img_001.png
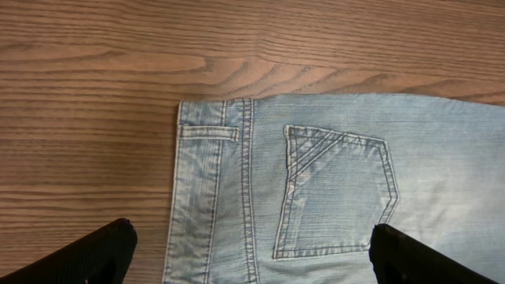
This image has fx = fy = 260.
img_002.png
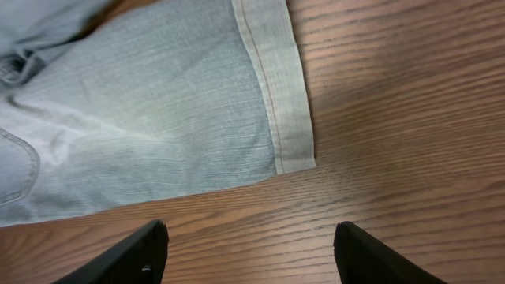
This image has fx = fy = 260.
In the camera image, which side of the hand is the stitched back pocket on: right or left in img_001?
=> Right.
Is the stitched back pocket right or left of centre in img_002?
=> Left.
